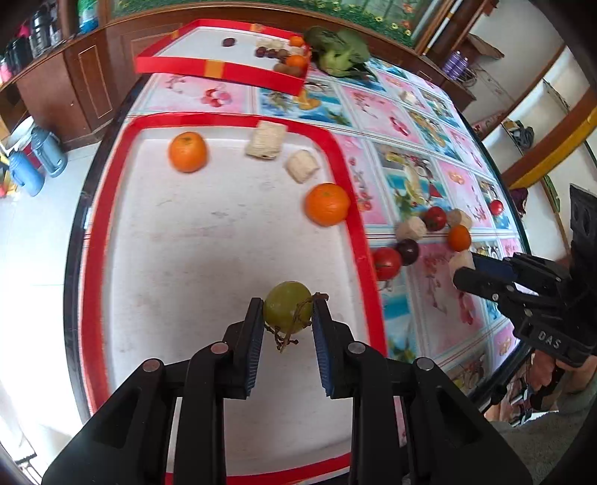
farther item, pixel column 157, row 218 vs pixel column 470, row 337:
Pixel column 470, row 337.
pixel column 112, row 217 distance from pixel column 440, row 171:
17 in.
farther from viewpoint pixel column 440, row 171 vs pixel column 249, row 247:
Pixel column 440, row 171.
